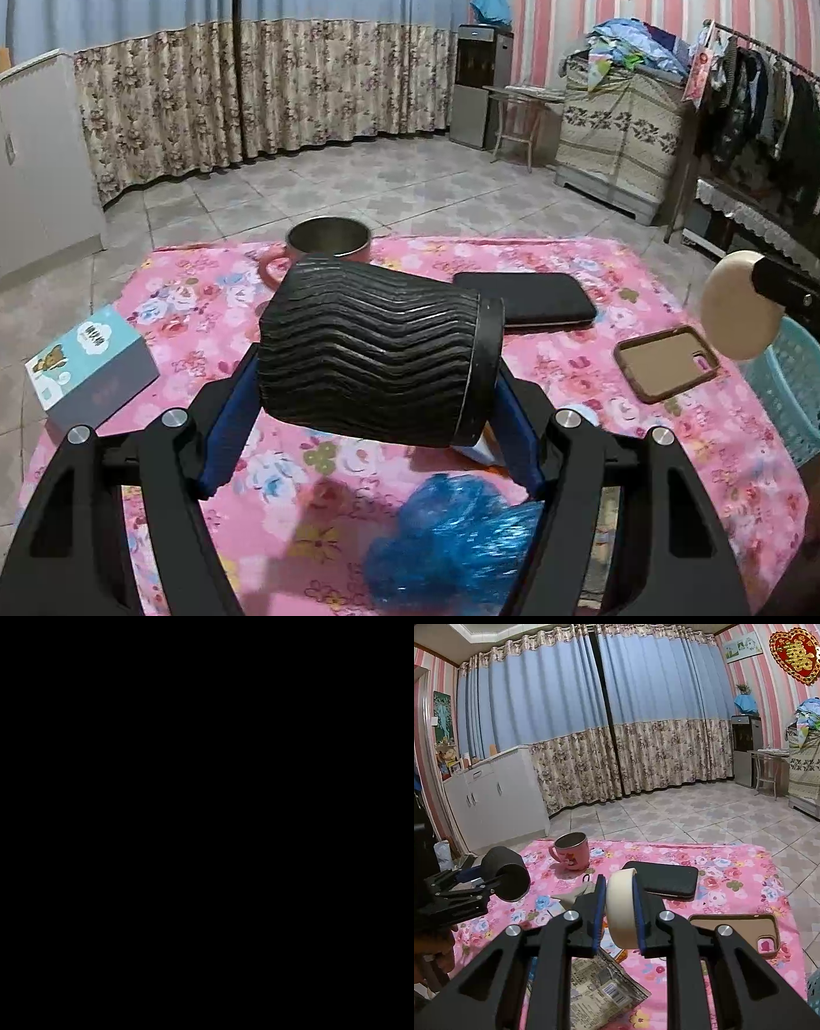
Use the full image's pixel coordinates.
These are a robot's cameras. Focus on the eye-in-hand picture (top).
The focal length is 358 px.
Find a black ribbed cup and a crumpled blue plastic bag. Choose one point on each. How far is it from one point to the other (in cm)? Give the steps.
Black ribbed cup: pixel (376, 353), depth ~ 9.8 cm
Crumpled blue plastic bag: pixel (451, 543), depth ~ 12.3 cm
Gap in the image plane ~ 11.2 cm
Depth gap = 12.3 - 9.8 = 2.5 cm
Total distance = sqrt(gap in the image plane**2 + depth gap**2) = sqrt(11.2**2 + 2.5**2) = 11.5 cm
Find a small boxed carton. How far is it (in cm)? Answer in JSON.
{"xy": [93, 373], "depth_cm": 19.4}
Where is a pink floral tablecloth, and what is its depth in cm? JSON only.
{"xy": [232, 307], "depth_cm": 33.4}
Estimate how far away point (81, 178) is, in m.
1.15
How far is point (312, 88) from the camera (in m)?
2.21
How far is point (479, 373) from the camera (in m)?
0.10
